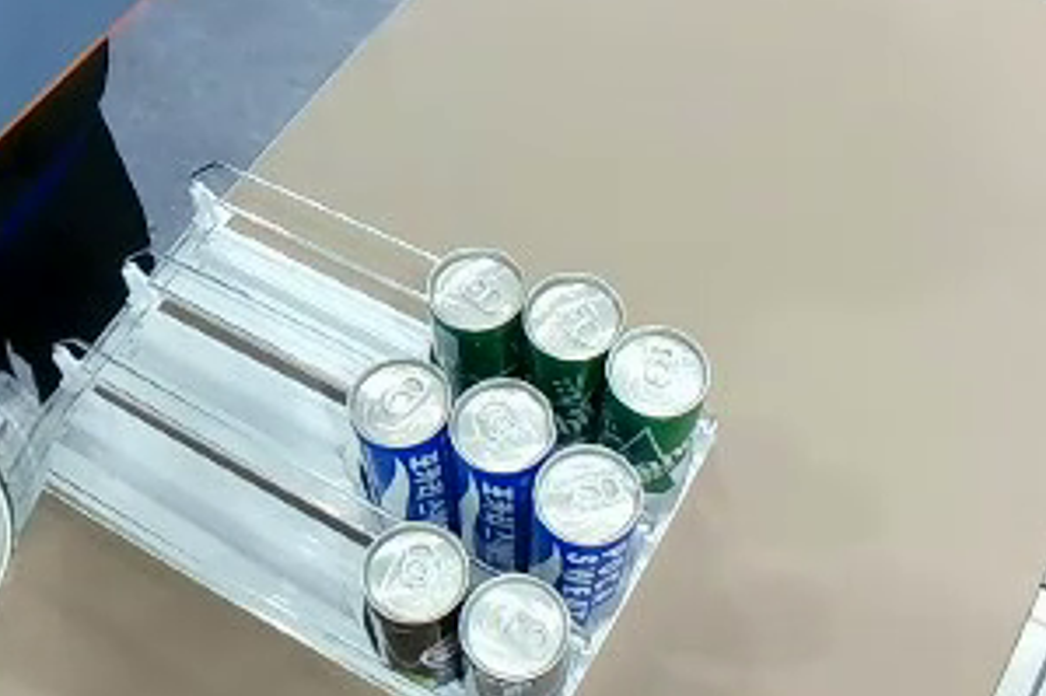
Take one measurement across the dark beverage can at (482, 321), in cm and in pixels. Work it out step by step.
Actual size ≈ 4.5 cm
Opposite edges: (432, 321), (519, 321)
Size in the image = 519 - 432 = 87 px
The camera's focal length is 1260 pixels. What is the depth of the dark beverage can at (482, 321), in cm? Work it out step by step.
Depth = focal length · actual size / size in the image = 1260 · 4.5 / 87 = 65.2 cm
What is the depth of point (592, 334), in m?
0.624
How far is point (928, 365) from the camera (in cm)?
74.7
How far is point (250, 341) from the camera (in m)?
0.806
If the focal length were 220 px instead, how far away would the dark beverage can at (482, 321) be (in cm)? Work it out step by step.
Depth = focal length · actual size / size in the image = 220 · 4.5 / 87 = 11.4 cm
